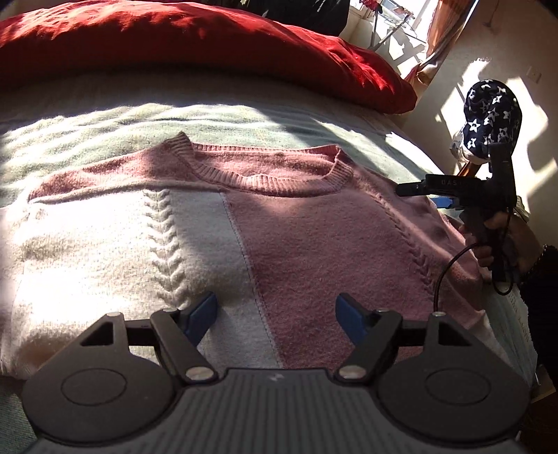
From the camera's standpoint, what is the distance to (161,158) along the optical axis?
0.215 m

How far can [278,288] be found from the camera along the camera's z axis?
0.173 m

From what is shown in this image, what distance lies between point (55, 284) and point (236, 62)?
0.509 m

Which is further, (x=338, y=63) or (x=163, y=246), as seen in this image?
(x=338, y=63)

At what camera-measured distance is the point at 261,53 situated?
1.483ft

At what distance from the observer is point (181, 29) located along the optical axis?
354 millimetres

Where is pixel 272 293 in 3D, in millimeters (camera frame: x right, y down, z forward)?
(-2, 38, 168)

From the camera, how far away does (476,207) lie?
10.26 inches

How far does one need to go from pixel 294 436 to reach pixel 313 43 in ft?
2.517

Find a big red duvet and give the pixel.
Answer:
(174,38)

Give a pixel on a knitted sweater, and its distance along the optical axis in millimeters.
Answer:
(314, 244), 211 millimeters

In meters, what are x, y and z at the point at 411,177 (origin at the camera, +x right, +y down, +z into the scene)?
(0.264, -0.114, 0.451)

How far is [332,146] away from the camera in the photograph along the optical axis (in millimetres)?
330

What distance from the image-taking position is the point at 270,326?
6.02 inches

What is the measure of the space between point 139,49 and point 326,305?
1.662 feet

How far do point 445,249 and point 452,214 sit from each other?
0.199 meters

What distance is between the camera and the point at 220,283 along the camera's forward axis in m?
0.161

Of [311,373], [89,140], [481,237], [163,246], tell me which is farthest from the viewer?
[481,237]

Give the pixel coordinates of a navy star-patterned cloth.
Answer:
[492,115]

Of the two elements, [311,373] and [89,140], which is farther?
[89,140]
